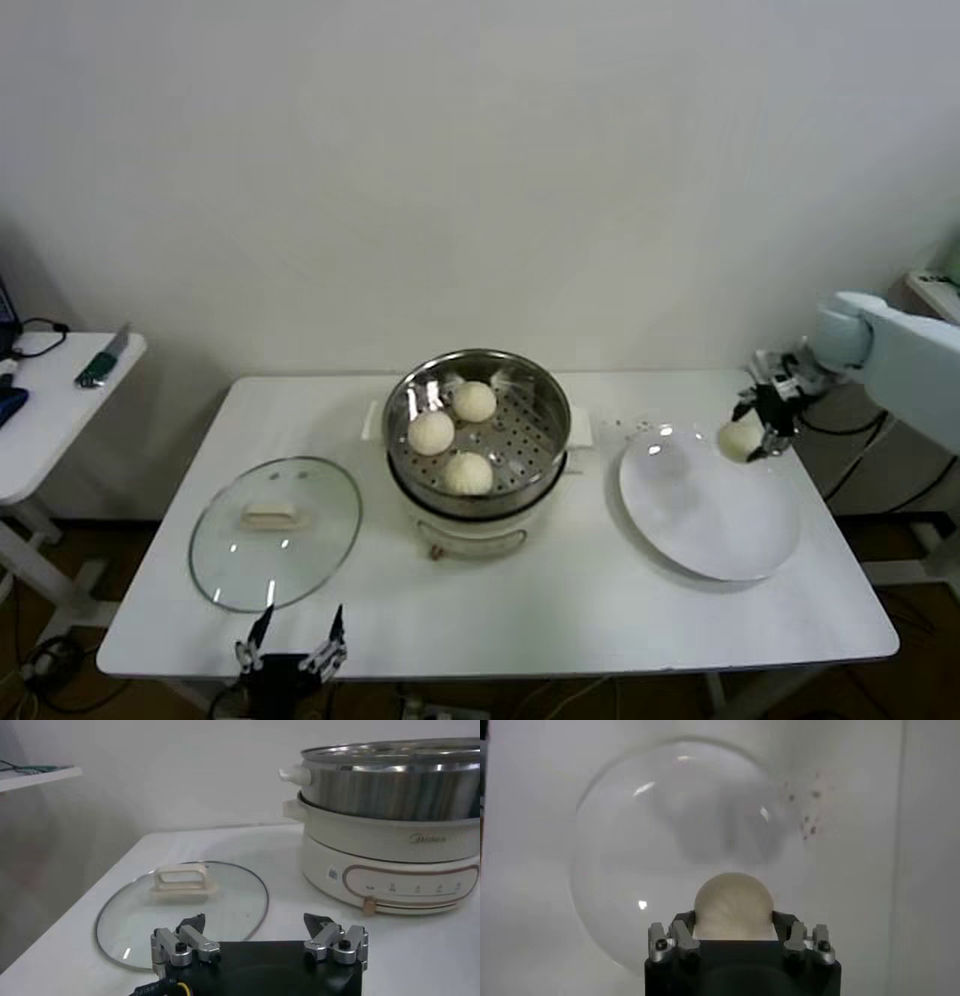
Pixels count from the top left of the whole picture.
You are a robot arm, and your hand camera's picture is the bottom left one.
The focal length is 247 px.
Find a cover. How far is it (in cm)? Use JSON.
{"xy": [180, 907], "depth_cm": 41.1}
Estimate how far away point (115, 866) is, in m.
0.578
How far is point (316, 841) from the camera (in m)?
0.390
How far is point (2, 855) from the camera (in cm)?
81.1
